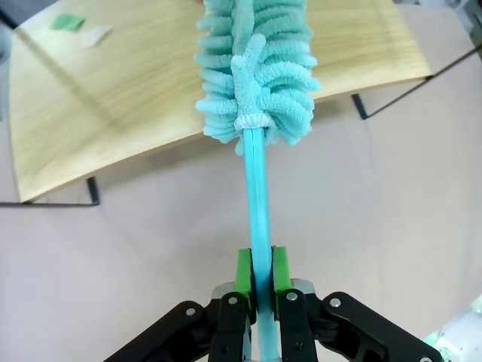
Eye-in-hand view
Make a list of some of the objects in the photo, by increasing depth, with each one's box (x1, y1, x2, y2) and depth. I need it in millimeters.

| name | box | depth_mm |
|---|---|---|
| green paper scrap | [51, 14, 85, 31] | 189 |
| white paper scrap | [83, 26, 113, 48] | 189 |

